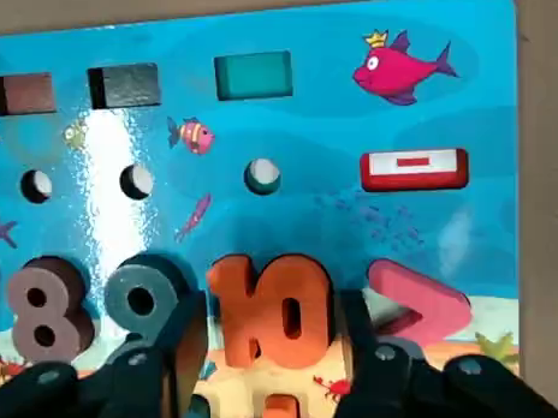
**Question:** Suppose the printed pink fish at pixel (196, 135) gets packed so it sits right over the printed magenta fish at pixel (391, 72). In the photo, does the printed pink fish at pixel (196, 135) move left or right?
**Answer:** right

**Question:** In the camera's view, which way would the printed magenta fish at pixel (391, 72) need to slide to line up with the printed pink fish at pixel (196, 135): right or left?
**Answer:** left

